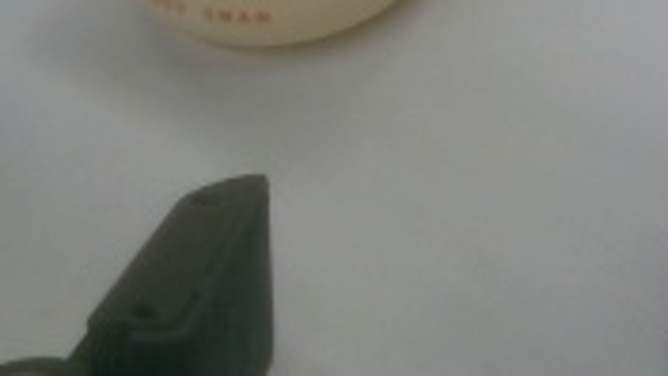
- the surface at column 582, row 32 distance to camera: 22.7 centimeters.
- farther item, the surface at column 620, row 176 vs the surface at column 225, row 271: The surface at column 620, row 176.
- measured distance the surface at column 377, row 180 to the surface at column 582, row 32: 7.4 centimeters.
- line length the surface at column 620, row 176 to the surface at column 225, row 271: 14.3 centimeters.
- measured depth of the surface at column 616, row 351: 17.4 centimeters.
